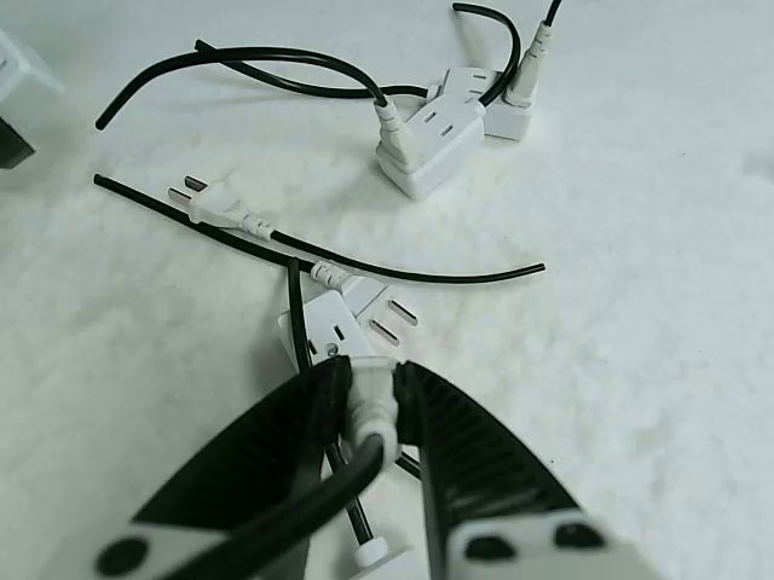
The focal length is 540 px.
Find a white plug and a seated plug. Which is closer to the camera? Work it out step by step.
White plug: pixel (367, 413), depth ≈ 12.0 cm
Seated plug: pixel (390, 121), depth ≈ 23.0 cm
Comparison: 12.0 < 23.0
Closer to the camera: white plug
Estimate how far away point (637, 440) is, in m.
0.21
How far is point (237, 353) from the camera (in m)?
0.23
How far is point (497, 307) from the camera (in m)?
0.24
